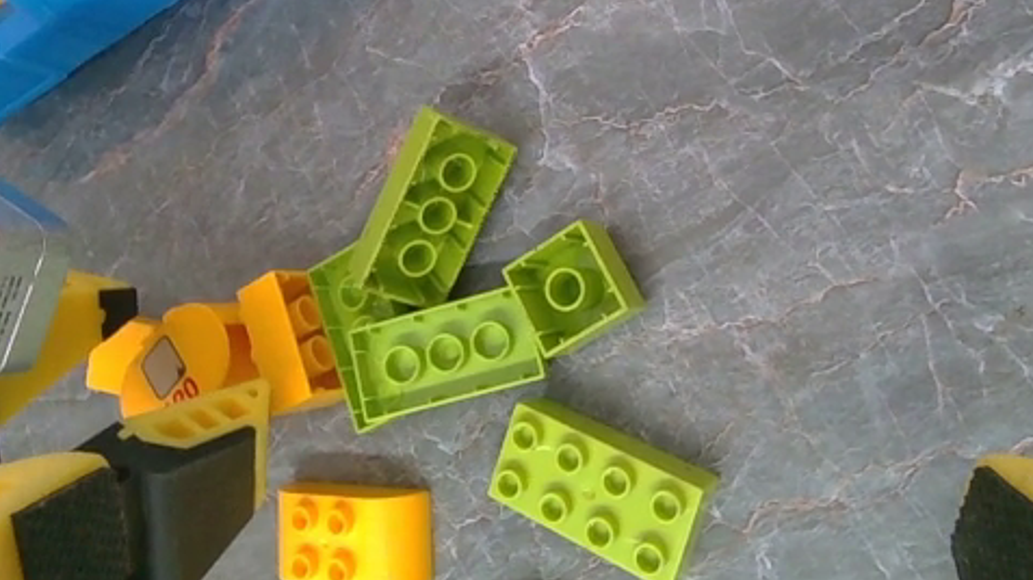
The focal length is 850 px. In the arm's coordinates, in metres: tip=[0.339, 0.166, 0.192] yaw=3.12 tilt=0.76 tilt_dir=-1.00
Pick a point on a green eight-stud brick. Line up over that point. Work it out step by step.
Green eight-stud brick: pixel (600, 494)
Where the gripper would land: (823, 377)
Gap right in the picture ≈ -0.062 m
Gap up in the picture ≈ -0.035 m
Picture right, in the arm's axes = (cos(yaw), sin(yaw)) = (cos(3.12), sin(3.12)) = (-1.000, 0.022)
Picture up, in the arm's axes = (-sin(yaw), cos(yaw)) = (-0.022, -1.000)
Move = gap right × picture right + gap up × picture up = -0.062 × (-1.000, 0.022) + (-0.035) × (-0.022, -1.000) = (0.063, 0.034) m
Goal = tip + move = (0.339, 0.166) + (0.063, 0.034) = (0.402, 0.200) m
Distance to move = √(0.063² + 0.034²) = 0.072 m
Lined up before the move (within 0.02 m)? 0.072 ≥ 0.02, so no
